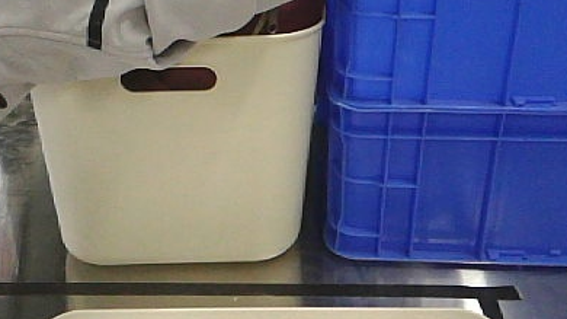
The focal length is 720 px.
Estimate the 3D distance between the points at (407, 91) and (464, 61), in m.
0.05
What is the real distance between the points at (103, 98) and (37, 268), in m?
0.20
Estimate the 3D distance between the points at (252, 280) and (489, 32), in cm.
30.6
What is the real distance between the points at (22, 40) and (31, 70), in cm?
3.2
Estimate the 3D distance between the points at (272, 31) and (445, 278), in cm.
28.8
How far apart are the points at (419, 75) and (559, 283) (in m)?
0.24
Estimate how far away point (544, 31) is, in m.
0.58
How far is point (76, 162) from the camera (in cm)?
60.7
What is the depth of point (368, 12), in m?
0.57
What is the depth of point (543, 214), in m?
0.65
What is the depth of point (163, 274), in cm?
66.8
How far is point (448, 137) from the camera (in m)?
0.61
